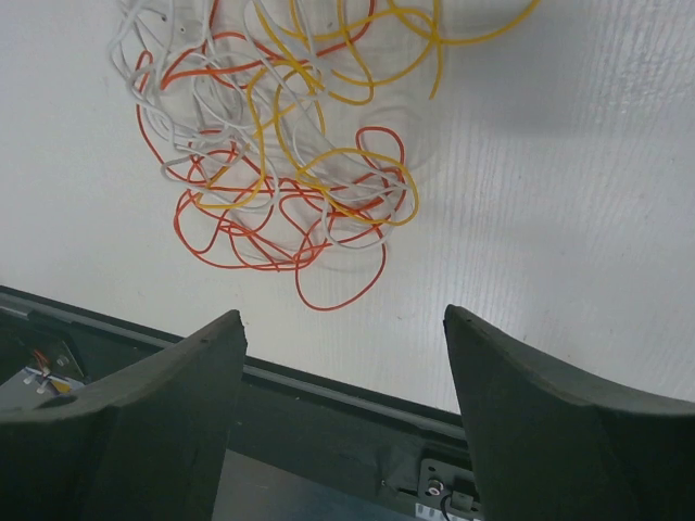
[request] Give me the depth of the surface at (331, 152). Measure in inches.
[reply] around 9.2 in
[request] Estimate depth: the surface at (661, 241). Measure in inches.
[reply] around 7.9 in
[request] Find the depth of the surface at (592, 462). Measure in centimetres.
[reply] around 6.1 cm
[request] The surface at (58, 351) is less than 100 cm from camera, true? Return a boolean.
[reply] true
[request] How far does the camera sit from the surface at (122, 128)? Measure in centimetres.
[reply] around 28.6 cm
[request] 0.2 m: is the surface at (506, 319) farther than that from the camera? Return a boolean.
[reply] true
